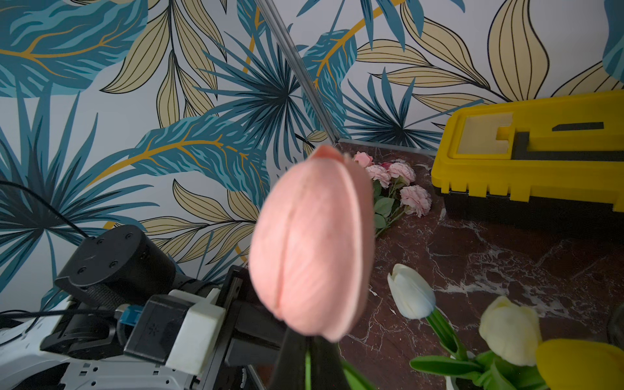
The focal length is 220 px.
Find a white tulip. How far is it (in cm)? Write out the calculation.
Location: (412, 293)
Endpoints: (393, 298), (427, 283)
Size in pixels = √((427 − 393)² + (298 − 283)²) = 37 px
Actual size ≈ 3.3 cm
Distance from the camera = focal length × actual size / size in pixels = 220 × 3.3 / 37 = 19.6 cm
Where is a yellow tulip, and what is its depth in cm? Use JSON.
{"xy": [562, 360], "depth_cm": 13.5}
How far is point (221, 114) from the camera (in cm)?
65.7
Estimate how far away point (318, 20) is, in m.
0.600
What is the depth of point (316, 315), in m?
0.072
